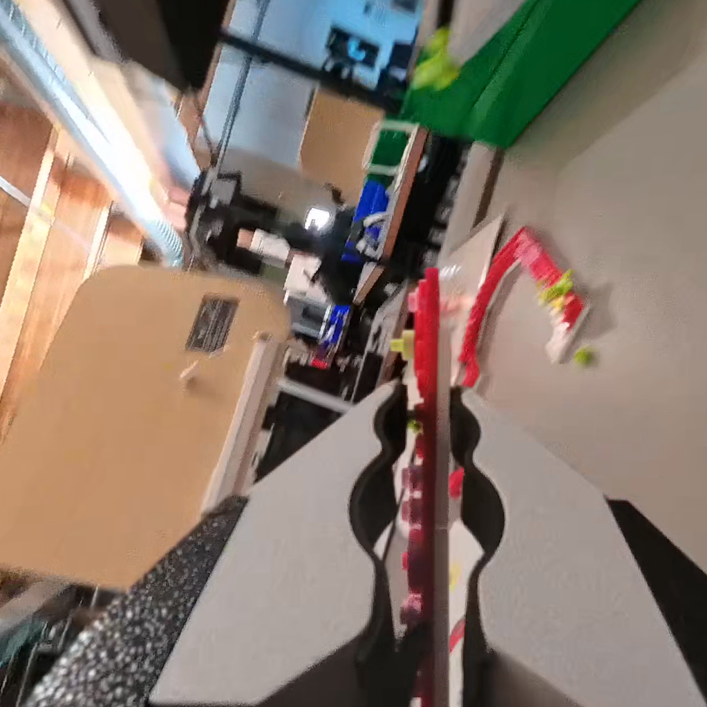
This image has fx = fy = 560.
Operator: Please tell me the depth of the surface at (703, 439) as seen from the camera. Report lengths in inches. Number only.
Robot: 6.2
Operator: the depth at the surface at (314, 237) in inches? Number only.
Robot: 72.4
Operator: How far is the surface at (210, 651) from where the picture was taken in inches? Number only.
Robot: 2.6
Operator: Tell me how far into the scene the surface at (304, 503) sits, measured from the camera. Report lengths in inches. Number only.
Robot: 3.7
